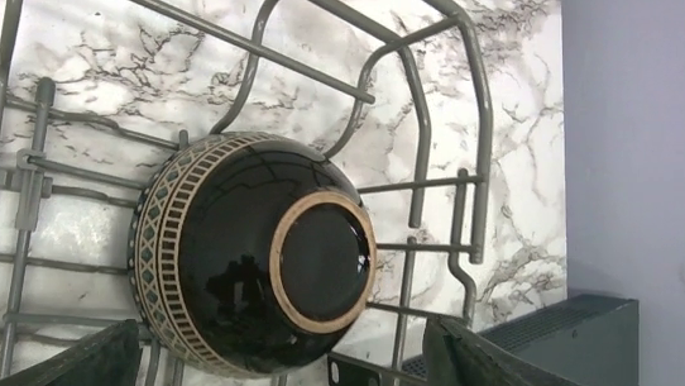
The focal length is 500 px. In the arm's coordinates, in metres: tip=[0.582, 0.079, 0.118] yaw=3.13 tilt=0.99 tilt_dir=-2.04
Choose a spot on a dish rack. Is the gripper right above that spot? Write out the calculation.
Dish rack: at (34, 174)
Where the gripper would land: (231, 319)
Gap right in the image ≈ -0.059 m
Gap up in the image ≈ 0.055 m
Image right, in the arm's axes = (cos(yaw), sin(yaw)) = (cos(3.13), sin(3.13)) = (-1.000, 0.012)
Image up, in the arm's axes = (-sin(yaw), cos(yaw)) = (-0.012, -1.000)
Move = gap right · image right + gap up · image up = -0.059 · (-1.000, 0.012) + 0.055 · (-0.012, -1.000) = (0.058, -0.056) m
Goal = tip + move = (0.582, 0.079) + (0.058, -0.056) = (0.640, 0.023) m
Distance to move = √(0.058² + (-0.056)²) = 0.081 m
Lined up (within 0.02 m)? 0.081 ≥ 0.02, so no
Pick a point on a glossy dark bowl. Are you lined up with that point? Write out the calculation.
Glossy dark bowl: at (253, 241)
Where the gripper would land: (231, 319)
Gap right in the image ≈ 0.005 m
Gap up in the image ≈ 0.028 m
Image right, in the arm's axes = (cos(yaw), sin(yaw)) = (cos(3.13), sin(3.13)) = (-1.000, 0.012)
Image up, in the arm's axes = (-sin(yaw), cos(yaw)) = (-0.012, -1.000)
Move = gap right · image right + gap up · image up = 0.005 · (-1.000, 0.012) + 0.028 · (-0.012, -1.000) = (-0.005, -0.028) m
Goal = tip + move = (0.582, 0.079) + (-0.005, -0.028) = (0.577, 0.051) m
Distance to move = √((-0.005)² + (-0.028)²) = 0.028 m
Lined up (within 0.02 m)? 0.028 ≥ 0.02, so no
